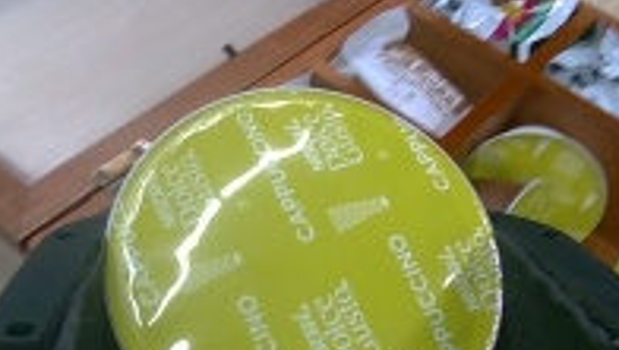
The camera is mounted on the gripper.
The depth at the coffee capsule at (301, 275) is 3.5 inches.
The distance from the camera to the spot at (380, 329) is 3.4 inches.
With the spot at (52, 313) set to zero depth, the spot at (551, 67) sits at 8.8 inches.
Of the spot at (336, 228) and the spot at (491, 20), the one with the larger depth is the spot at (491, 20).
distance from the spot at (551, 67) to the coffee capsule at (301, 275) is roughly 9.3 inches
